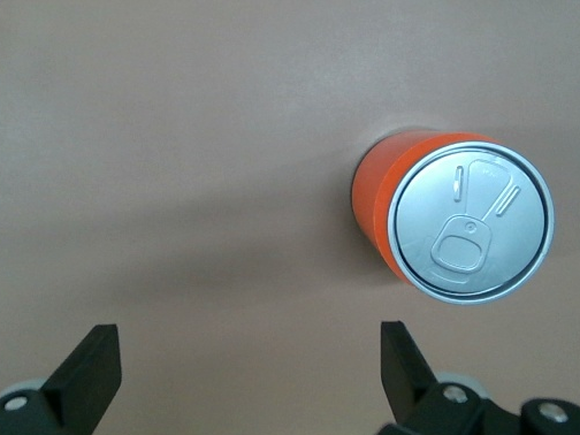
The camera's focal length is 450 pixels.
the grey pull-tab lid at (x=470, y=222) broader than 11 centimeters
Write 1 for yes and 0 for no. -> 1
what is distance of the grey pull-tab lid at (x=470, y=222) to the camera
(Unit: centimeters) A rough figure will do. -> 44
